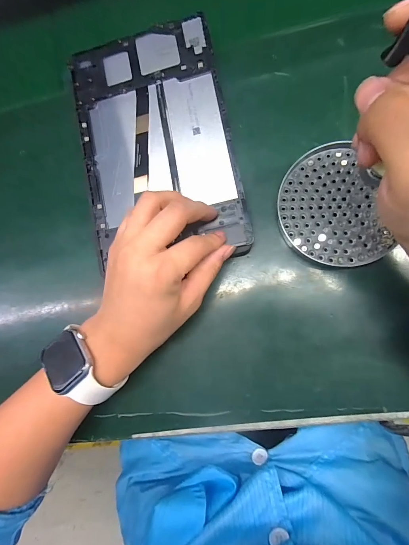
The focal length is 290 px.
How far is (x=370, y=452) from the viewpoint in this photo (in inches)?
14.61

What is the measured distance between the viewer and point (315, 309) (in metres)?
0.277

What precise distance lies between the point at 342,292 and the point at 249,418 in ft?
0.494

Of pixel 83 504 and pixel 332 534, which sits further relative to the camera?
pixel 83 504

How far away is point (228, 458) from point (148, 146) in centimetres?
38.4

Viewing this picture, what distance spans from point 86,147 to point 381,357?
0.354 meters

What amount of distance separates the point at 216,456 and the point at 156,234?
314 millimetres

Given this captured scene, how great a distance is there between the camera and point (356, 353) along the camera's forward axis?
0.885 feet

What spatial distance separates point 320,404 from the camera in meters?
0.266

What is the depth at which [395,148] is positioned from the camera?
0.435ft

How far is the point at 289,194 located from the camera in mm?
281

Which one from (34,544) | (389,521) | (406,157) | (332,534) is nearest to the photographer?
(406,157)

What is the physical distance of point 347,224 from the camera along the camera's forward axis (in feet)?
0.878

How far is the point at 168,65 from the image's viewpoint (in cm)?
29.1

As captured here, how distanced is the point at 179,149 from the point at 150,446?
1.319ft

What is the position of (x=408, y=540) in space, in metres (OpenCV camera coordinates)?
(0.240, 0.317, 0.341)

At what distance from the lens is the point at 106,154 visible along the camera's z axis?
306mm

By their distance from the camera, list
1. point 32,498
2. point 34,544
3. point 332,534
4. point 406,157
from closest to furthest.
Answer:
point 406,157 < point 32,498 < point 332,534 < point 34,544

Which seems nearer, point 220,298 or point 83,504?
point 220,298

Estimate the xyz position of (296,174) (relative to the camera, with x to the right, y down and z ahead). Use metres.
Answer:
(0.090, -0.095, 0.281)

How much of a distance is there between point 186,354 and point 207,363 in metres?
0.023

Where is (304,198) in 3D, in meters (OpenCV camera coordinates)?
(0.097, -0.072, 0.279)

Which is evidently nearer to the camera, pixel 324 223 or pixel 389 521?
pixel 324 223
